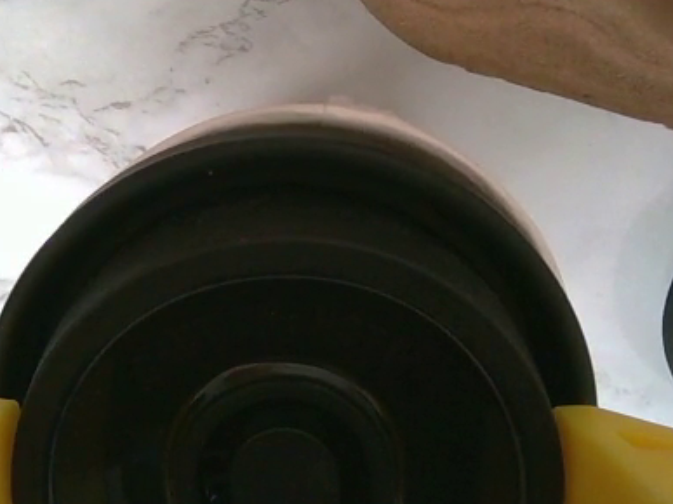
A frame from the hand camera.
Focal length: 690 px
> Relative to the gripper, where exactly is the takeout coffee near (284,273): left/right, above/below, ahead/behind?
Left: 0mm, up: 27mm, back: 0mm.
